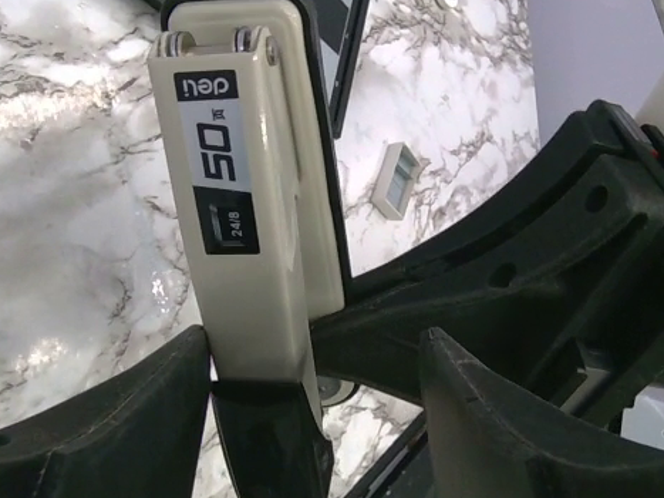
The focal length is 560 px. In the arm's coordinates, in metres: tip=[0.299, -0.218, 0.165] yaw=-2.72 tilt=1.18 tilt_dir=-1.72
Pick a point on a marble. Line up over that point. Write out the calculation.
Marble: at (34, 269)
Where the gripper would land: (298, 338)
Offset right in the image ≈ -0.007 m
Offset up in the image ≈ 0.021 m
Image right, in the arm's axes = (cos(yaw), sin(yaw)) = (cos(-2.72), sin(-2.72)) = (-0.912, -0.409)
Image up, in the arm's axes = (-sin(yaw), cos(yaw)) = (0.409, -0.912)
Move = offset right × image right + offset up × image up = -0.007 × (-0.912, -0.409) + 0.021 × (0.409, -0.912) = (0.015, -0.016) m
New position = tip + move = (0.299, -0.218) + (0.015, -0.016) = (0.314, -0.234) m
Length of the move = √(0.015² + (-0.016)²) = 0.022 m
Lined up already (within 0.02 m)? 0.022 ≥ 0.02, so no
